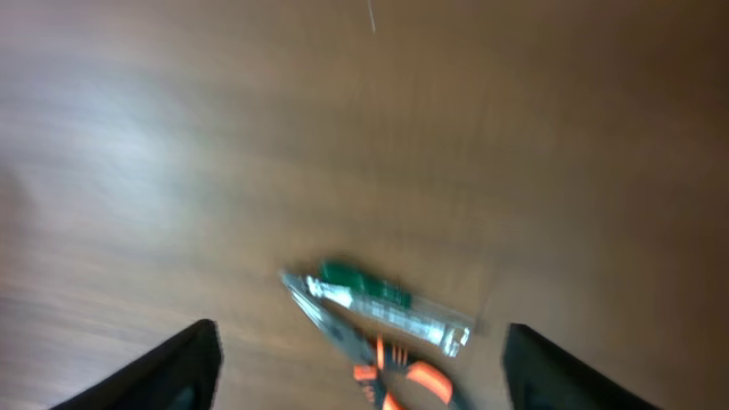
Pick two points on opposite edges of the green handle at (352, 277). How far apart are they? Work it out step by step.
True span ≈ 7.2 cm
Opposite edges: (320, 267), (410, 297)
Span in pixels = √((410 - 320)² + (297 - 267)²) = 95 px
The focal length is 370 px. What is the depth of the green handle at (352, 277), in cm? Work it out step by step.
Distance from the camera = focal length × true span / span in pixels = 370 × 7.2 / 95 = 28.0 cm
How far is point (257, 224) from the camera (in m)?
0.28
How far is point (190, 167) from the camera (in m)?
0.29
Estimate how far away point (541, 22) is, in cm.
28.5
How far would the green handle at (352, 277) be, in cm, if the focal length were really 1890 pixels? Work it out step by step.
Distance from the camera = focal length × true span / span in pixels = 1890 × 7.2 / 95 = 143.2 cm
